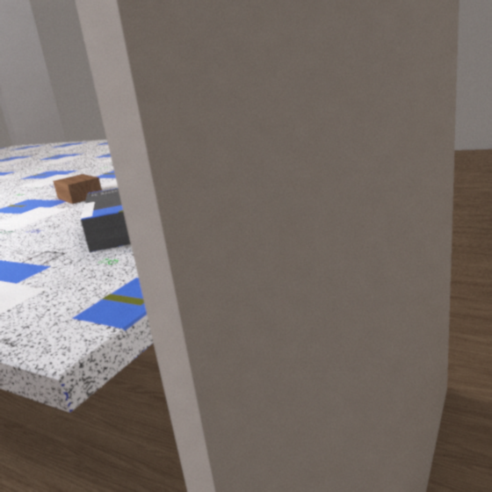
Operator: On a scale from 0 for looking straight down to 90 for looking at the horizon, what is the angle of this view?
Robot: 70 deg
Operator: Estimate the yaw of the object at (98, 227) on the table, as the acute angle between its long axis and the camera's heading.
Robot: 12 deg
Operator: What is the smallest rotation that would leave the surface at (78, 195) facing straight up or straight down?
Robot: 90 deg
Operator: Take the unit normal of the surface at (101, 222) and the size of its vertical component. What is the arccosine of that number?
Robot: 90 deg
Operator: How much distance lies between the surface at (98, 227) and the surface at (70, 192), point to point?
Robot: 28.3 cm
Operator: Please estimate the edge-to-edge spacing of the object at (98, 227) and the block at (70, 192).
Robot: 14.3 cm
